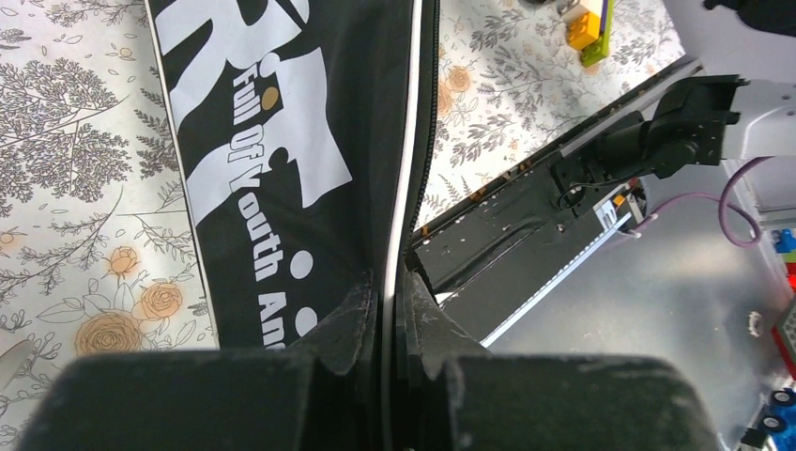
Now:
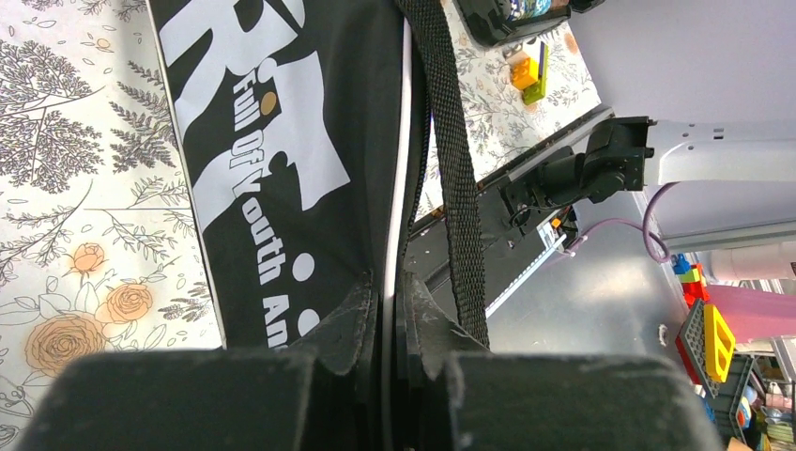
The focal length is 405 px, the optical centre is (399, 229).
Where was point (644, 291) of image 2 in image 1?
[731, 274]
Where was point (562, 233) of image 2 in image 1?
[626, 212]
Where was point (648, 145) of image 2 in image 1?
[733, 108]
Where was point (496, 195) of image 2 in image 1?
[544, 174]
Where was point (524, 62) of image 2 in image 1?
[582, 17]
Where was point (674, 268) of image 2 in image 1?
[775, 245]
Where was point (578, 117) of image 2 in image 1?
[653, 75]
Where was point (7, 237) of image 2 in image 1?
[54, 244]
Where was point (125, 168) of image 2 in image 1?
[151, 173]
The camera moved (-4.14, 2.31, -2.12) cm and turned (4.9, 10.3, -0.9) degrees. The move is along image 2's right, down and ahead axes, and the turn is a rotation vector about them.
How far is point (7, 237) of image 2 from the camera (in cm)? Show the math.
In image 1: (54, 244)
Lens distortion: small
With the camera's turn undone = (54, 244) rotated by (-4.9, -10.3, 0.9) degrees = (-100, 278)
Parallax in x = -100 - 7 = -107 px
Pixels from centre = -100 - 399 = -499 px
Depth = (focal length * move right - pixels from centre * move ahead) / parallax = (405 * (-4.14) - (-499) * (-2.12)) / (-107) = (-1676.7 - 1057.88) / (-107) = -2734.58 / (-107) = 25.6 cm
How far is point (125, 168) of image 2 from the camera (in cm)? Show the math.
In image 1: (151, 173)
Lens distortion: small
With the camera's turn undone = (151, 173) rotated by (-4.9, -10.3, 0.9) degrees = (41, 198)
Parallax in x = 41 - 125 = -84 px
Pixels from centre = 41 - 399 = -358 px
Depth = (focal length * move right - pixels from centre * move ahead) / parallax = (405 * (-4.14) - (-358) * (-2.12)) / (-84) = (-1676.7 - 758.96) / (-84) = -2435.66 / (-84) = 29.0 cm
